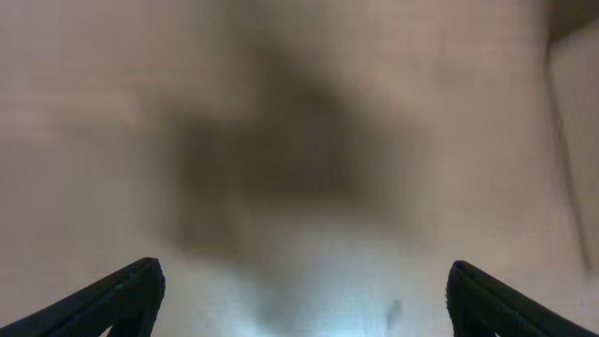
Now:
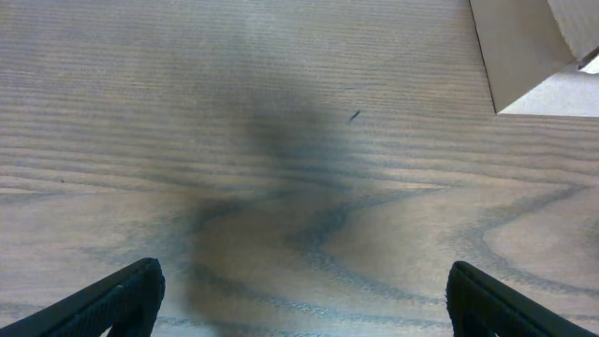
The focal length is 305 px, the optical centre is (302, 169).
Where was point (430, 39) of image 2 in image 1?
[493, 148]
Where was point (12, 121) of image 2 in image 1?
out of view
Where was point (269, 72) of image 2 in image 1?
[267, 242]
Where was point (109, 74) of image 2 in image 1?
[44, 276]
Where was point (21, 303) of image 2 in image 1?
out of view
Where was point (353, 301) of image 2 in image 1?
out of view
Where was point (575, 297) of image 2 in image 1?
out of view
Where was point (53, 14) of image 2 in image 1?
out of view
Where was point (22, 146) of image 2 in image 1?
out of view
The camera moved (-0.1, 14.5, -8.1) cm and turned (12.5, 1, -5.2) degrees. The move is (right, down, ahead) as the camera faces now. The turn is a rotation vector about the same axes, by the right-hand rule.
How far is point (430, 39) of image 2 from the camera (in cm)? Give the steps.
Same point in image 1: (493, 148)
Lens distortion: small
Without the rotation = (493, 148) rotated by (-12.5, -1, 5.2) degrees = (487, 232)
Shift in y = 232 - 39 = 193 px
Pixels from centre = 232 - 169 = 63 px
Depth = (focal length * move down - pixels from centre * move ahead) / shift = (305 * 14.5 - 63 * (-8.1)) / 193 = (4422.5 - (-510.3)) / 193 = 4932.8 / 193 = 25.6 cm
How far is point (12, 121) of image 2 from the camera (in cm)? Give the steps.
Same point in image 1: out of view, so can't triangulate
Depth: about 20.3 cm
